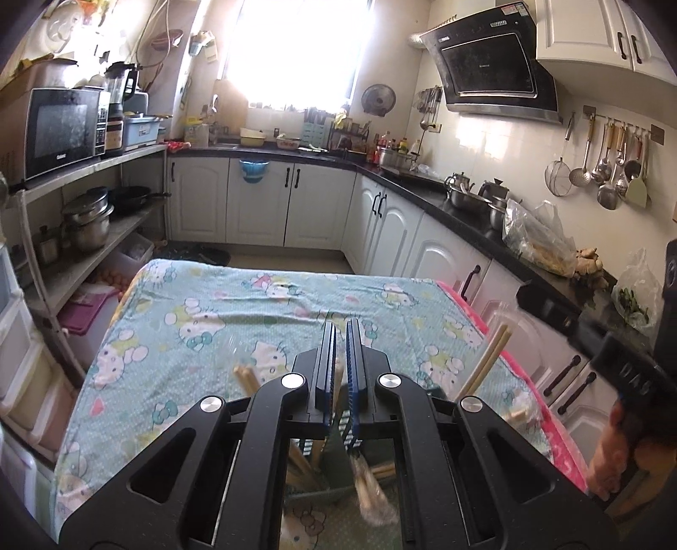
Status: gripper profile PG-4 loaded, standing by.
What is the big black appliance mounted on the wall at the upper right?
A range hood
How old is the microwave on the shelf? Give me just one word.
Unknown
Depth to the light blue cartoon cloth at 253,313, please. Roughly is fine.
45 centimetres
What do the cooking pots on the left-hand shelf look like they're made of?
Shiny metal
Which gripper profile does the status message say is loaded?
The loaded gripper profile is PG-4.
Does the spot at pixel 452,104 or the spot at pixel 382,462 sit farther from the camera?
The spot at pixel 452,104
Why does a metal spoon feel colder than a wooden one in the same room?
Metal conducts heat away from your hand faster than wood does.
